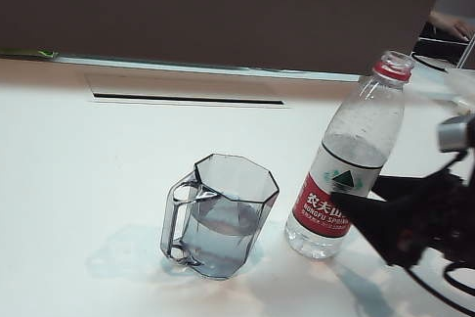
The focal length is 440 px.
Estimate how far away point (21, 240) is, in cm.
43.3
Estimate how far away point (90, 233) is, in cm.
46.0
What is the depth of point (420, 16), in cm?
100.2
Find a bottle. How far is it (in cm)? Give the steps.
Location: (364, 129)
Endpoints: (302, 254), (401, 54)
Size in pixels = √((401 - 302)² + (254 - 54)²) = 223 px
True size ≈ 22.9 cm
Distance = focal length × true size / size in pixels = 440 × 22.9 / 223 = 45.2 cm
